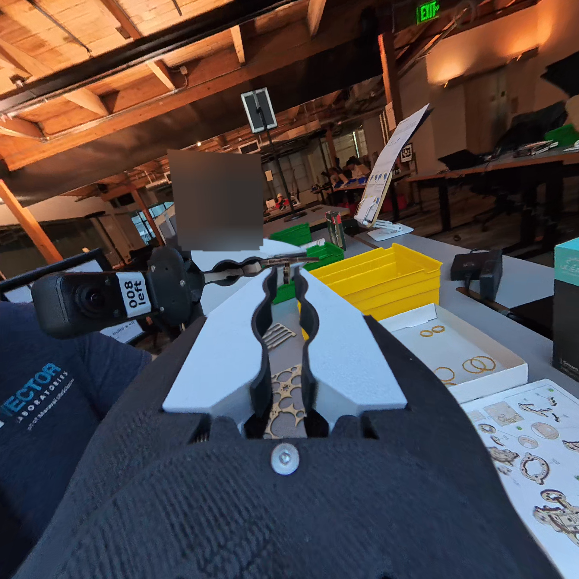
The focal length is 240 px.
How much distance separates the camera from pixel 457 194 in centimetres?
389.7

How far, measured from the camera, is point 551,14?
4.239 meters

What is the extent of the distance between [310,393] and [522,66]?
8100 mm

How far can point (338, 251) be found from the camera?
2.781 feet

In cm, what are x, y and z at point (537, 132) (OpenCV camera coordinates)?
(231.5, -146.4, 227.0)

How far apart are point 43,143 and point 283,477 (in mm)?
6590

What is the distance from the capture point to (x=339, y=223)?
1.096 metres

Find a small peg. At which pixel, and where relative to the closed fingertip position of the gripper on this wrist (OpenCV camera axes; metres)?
(286, 273), offset (-0.001, 0.002, 0.018)

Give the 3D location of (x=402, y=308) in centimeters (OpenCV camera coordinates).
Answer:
(23.0, 3.9, 49.3)

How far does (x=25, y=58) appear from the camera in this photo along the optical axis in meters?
2.845

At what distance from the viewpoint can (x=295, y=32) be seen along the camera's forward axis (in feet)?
13.160

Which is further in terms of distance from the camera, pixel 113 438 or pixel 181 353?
pixel 181 353

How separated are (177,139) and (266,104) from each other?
3215 mm

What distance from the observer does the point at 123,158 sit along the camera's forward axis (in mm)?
4562

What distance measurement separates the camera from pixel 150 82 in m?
4.135

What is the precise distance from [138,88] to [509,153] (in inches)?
212.82

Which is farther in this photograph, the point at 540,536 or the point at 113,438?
the point at 540,536

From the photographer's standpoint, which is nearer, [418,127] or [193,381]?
[193,381]
